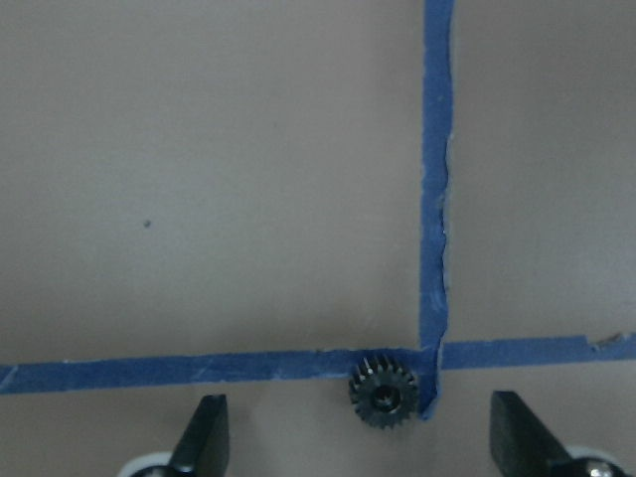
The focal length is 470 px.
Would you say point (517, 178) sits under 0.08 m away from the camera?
Nope.
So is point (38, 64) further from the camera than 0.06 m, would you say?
Yep.
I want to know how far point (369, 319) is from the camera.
About 0.163 m.
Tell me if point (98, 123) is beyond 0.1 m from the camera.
Yep.
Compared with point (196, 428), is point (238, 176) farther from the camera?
Yep.
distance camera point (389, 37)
About 0.145 m.
